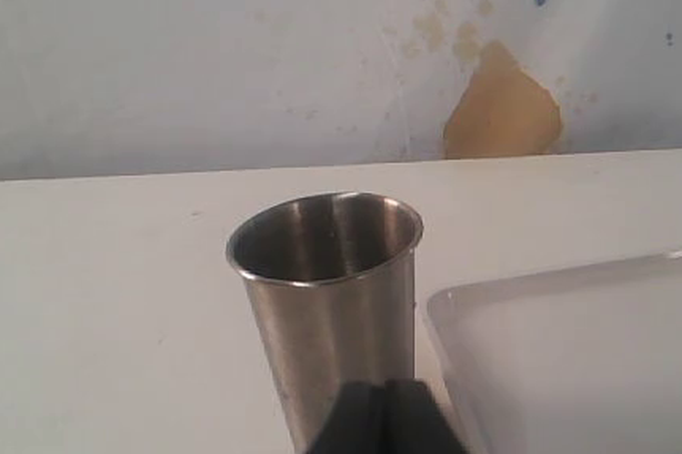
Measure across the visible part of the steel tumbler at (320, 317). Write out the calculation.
Actual size ≈ 6.9 cm
Endpoints: (262, 338), (413, 285)
Apparent size = sqrt((413 - 262)^2 + (338 - 285)^2) = 160 px
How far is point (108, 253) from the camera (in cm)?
58.4
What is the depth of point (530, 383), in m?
0.416
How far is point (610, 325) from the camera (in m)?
0.458
